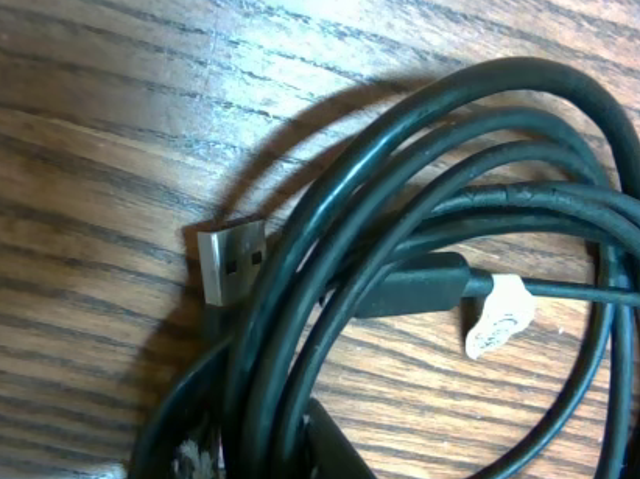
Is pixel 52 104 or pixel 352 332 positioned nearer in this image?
pixel 52 104

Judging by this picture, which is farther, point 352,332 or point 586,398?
point 586,398

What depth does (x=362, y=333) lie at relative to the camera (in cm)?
10.4

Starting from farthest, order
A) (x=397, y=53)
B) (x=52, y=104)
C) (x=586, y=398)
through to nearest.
(x=586, y=398) → (x=397, y=53) → (x=52, y=104)

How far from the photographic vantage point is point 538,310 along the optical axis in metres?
0.120

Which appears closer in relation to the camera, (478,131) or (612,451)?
(478,131)

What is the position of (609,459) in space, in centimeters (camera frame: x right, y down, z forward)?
(7.4, 5.7, 13.8)

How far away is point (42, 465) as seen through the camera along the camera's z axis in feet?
0.277

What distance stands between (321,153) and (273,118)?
1.1 centimetres

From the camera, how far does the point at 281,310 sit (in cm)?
8.4

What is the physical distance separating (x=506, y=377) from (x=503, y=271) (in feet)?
0.085

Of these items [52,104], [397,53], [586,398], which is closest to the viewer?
[52,104]

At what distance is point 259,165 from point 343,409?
5.4 cm

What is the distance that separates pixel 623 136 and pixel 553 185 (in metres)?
0.025

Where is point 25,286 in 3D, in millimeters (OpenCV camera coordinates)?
(-48, 8, 78)

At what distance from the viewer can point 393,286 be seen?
0.318 ft

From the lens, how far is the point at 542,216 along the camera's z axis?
10.3 cm

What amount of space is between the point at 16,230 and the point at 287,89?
0.051 metres

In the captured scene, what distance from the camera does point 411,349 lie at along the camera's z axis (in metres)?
0.109

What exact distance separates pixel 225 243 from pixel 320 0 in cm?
4.5

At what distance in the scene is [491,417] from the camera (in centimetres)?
12.2

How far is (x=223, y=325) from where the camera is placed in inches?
3.47

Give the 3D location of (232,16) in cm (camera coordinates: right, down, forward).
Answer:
(-1.4, -3.7, 8.2)
